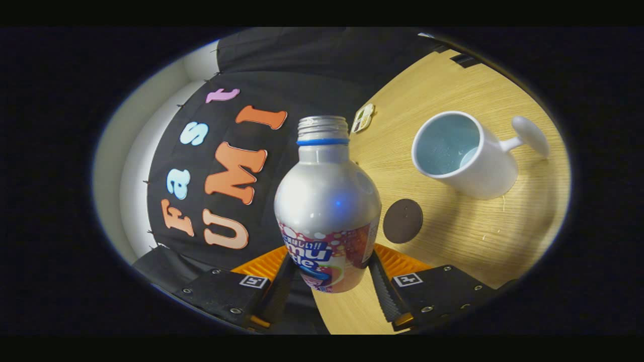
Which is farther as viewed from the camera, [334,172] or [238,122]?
[238,122]

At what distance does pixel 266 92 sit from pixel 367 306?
0.981m

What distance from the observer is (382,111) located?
0.415 metres

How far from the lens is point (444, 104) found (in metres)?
0.182

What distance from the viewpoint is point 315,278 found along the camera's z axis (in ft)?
0.342

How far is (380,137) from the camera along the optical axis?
0.383 m

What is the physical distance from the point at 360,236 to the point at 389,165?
0.261 metres

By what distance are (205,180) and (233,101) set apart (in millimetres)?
476

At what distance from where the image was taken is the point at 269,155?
0.699 m

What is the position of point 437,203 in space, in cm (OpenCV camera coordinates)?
(13.7, 2.3, 16.7)

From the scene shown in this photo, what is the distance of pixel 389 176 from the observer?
30.0 centimetres

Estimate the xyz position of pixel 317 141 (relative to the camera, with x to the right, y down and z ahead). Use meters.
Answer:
(-0.004, -0.028, 0.082)

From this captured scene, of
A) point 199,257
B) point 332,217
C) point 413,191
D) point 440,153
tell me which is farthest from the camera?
point 199,257

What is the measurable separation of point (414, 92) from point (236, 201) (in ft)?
2.619

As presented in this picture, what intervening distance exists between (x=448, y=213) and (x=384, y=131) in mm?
297

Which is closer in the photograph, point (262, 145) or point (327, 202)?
point (327, 202)

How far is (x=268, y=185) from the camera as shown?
27.84 inches

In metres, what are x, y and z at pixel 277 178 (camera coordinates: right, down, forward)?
(-0.215, -0.049, 0.714)

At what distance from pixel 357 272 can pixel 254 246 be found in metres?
0.748

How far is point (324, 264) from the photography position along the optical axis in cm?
9.2

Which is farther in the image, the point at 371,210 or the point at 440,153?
the point at 440,153

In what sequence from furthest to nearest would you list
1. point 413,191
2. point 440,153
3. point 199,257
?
point 199,257 → point 413,191 → point 440,153

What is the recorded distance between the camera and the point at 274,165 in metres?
0.708
